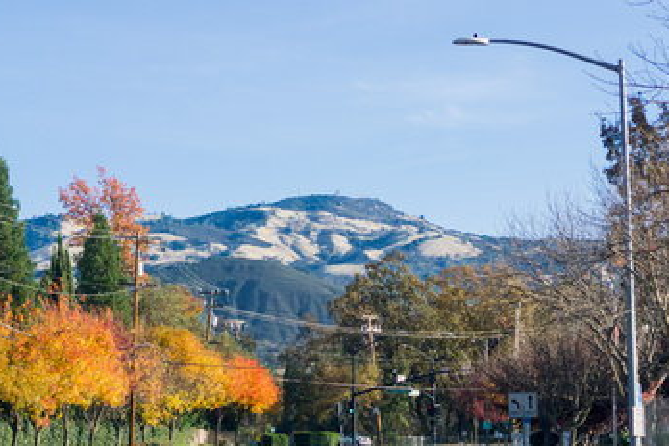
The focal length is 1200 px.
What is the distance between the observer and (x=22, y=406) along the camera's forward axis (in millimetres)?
61009

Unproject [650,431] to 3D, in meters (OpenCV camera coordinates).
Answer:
(9.25, 6.09, 35.33)

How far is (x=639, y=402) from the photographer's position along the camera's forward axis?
2427cm

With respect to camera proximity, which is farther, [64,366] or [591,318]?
[64,366]

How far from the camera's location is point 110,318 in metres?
75.1

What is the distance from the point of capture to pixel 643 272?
27.1m

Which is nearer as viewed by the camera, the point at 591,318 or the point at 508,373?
the point at 591,318

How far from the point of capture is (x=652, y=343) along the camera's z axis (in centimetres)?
3522

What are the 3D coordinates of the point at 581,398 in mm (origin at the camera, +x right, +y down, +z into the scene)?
(10280, 7306, 50238)

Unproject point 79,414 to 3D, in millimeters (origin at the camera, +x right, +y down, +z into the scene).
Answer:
(-16246, 12177, 77154)

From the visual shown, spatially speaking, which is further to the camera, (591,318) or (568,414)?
(568,414)

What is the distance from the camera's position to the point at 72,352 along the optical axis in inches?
2461

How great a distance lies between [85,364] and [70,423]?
11269mm

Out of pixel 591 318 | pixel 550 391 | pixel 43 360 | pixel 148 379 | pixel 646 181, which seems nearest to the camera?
pixel 646 181

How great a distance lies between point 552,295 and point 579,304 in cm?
83

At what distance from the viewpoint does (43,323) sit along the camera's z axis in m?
64.7

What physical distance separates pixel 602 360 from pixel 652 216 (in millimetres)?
20965

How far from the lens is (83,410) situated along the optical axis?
245 feet

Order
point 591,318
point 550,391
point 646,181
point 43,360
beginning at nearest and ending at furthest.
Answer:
point 646,181 < point 591,318 < point 550,391 < point 43,360

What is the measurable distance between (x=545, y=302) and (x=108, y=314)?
43.7 meters

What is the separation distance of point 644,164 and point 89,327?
47.8 m

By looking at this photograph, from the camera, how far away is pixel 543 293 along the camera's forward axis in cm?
3592

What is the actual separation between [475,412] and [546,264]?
40.1 m
